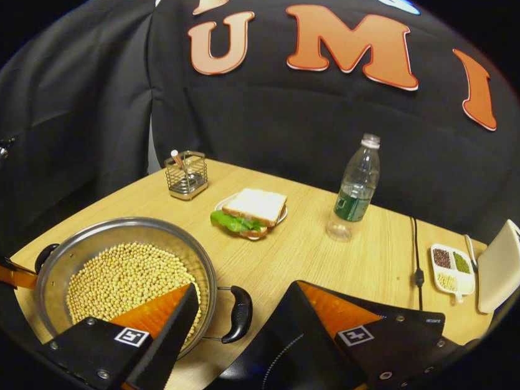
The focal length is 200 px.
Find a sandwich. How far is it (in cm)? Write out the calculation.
Location: (250, 214)
Endpoints: (221, 207), (278, 218)
Size in pixels = sqrt((278 - 221)**2 + (218 - 207)**2) = 58 px
Real size ~ 11.0 cm
Distance from the camera = focal length * real size / size in pixels = 200 * 11.0 / 58 = 37.9 cm
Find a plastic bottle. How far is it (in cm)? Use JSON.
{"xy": [363, 170], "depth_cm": 28.1}
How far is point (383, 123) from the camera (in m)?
0.381
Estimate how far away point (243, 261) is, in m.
0.329
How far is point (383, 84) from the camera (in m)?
0.322
